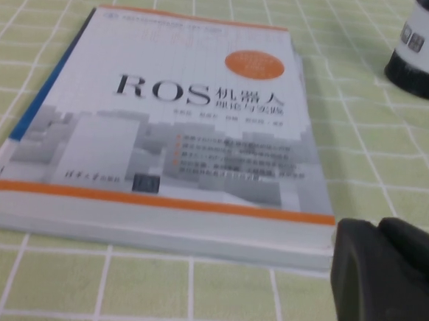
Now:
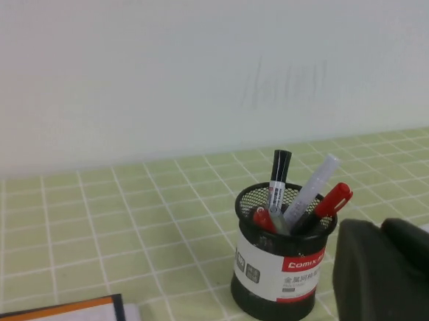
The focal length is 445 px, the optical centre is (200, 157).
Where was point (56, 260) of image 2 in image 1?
[235, 18]
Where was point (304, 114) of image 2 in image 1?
out of view
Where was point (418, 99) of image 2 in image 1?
out of view
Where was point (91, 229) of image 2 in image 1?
[264, 8]
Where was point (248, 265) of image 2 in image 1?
[413, 34]
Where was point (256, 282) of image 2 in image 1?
[417, 51]
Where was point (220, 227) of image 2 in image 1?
[382, 34]
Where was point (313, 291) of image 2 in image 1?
out of view
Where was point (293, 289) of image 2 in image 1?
out of view
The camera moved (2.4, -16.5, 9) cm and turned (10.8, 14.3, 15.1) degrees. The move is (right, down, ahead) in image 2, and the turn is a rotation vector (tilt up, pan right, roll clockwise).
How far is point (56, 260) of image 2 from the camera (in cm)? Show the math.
In image 1: (235, 18)
Lens distortion: small
Without the rotation = (235, 18) rotated by (-10.8, -14.3, -15.1) degrees = (99, 114)
Shift in y = 114 - 260 = -146 px
Pixels from centre = 114 - 157 = -43 px
Depth = (focal length * move down - pixels from centre * move ahead) / shift = (445 * (-16.5) - (-43) * 9) / (-146) = (-7342.5 - (-387)) / (-146) = -6955.5 / (-146) = 47.6 cm
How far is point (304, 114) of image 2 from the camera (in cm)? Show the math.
In image 1: out of view, so can't triangulate
Depth by eye: about 75.1 cm
